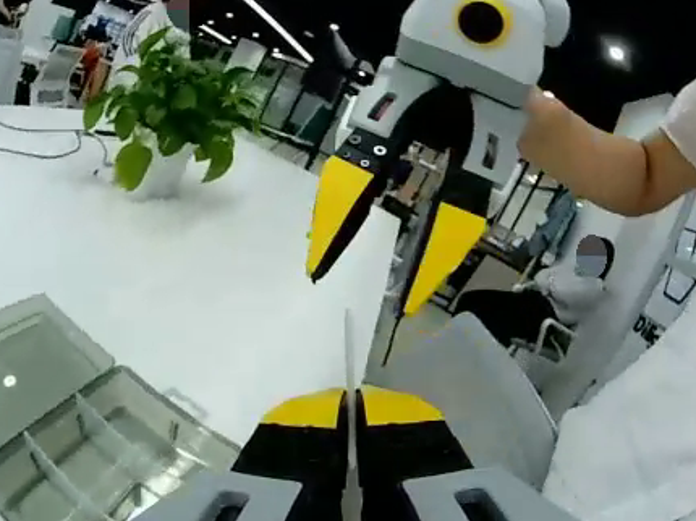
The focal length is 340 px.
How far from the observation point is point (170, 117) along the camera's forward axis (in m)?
0.503

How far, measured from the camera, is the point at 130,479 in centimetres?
16.7

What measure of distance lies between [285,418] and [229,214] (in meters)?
0.679

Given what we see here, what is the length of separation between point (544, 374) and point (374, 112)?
2.125 meters

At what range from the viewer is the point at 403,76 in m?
0.160

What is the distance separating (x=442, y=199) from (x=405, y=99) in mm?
63

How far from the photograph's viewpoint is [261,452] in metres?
0.071

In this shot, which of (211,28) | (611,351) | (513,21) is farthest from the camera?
(211,28)

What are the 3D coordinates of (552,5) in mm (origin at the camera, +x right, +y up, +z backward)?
(108, 131, -116)

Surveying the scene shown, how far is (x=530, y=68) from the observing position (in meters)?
0.133

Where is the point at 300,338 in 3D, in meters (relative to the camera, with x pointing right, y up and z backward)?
(-0.063, -0.104, -0.440)

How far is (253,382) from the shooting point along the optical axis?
1.076 feet

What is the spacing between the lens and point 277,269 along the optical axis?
59.1 centimetres

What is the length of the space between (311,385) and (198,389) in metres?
0.131

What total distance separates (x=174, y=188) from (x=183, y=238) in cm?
18.5

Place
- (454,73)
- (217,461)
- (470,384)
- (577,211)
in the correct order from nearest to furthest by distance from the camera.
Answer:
(454,73)
(217,461)
(470,384)
(577,211)

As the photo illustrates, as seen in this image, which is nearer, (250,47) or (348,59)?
(348,59)

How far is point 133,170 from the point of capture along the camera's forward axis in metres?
0.501

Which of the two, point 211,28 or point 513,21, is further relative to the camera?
point 211,28

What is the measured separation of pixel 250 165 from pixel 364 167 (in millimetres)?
1215

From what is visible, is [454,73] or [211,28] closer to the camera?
[454,73]

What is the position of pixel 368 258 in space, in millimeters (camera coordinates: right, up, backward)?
(53, 6, -895)

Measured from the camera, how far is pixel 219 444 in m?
0.200
